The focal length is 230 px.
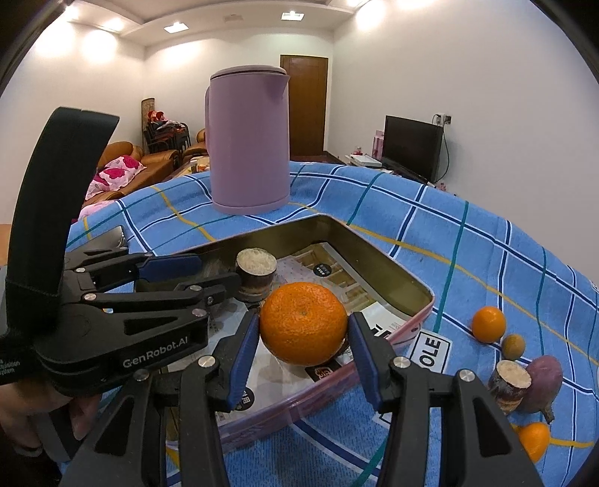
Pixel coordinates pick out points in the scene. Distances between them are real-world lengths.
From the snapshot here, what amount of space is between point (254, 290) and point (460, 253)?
25.4cm

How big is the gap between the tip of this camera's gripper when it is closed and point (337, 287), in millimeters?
95

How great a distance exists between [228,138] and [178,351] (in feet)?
0.973

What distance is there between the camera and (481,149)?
1.021 m

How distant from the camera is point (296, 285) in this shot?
123 millimetres

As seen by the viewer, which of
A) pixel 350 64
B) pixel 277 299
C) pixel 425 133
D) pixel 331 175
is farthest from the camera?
pixel 350 64

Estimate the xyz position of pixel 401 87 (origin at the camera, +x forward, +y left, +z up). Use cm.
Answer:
(163.3, -97.3, 167.0)

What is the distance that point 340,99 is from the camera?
3094 mm

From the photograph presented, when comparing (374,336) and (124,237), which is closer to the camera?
(374,336)

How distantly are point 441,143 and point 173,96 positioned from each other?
425.6 cm

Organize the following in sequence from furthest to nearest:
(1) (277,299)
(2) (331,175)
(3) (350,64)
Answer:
(3) (350,64) → (2) (331,175) → (1) (277,299)

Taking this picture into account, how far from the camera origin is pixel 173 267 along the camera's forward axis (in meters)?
0.160

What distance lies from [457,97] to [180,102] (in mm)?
4190

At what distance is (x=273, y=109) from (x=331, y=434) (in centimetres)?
36.1

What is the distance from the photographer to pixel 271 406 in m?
0.090

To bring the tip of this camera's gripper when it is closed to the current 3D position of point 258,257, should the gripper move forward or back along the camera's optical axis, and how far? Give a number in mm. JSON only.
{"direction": "forward", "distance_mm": 67}

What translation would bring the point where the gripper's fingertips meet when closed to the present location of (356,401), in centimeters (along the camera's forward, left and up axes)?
(0.1, -3.6, -6.0)

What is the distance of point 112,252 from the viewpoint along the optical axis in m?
0.131

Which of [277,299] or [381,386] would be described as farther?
[277,299]

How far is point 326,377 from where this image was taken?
4.07 inches

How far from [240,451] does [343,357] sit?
3.87 inches

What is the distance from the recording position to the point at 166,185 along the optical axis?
0.371 metres

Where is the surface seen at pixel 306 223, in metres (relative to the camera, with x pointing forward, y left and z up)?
(0.239, -0.005, 0.036)

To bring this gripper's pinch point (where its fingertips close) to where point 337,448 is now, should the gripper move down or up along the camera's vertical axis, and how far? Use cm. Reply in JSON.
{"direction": "down", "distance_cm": 7.9}

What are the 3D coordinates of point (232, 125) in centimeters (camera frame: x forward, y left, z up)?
(27.1, 9.7, 18.5)

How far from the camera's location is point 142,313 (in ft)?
0.260

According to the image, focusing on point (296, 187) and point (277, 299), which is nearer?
point (277, 299)
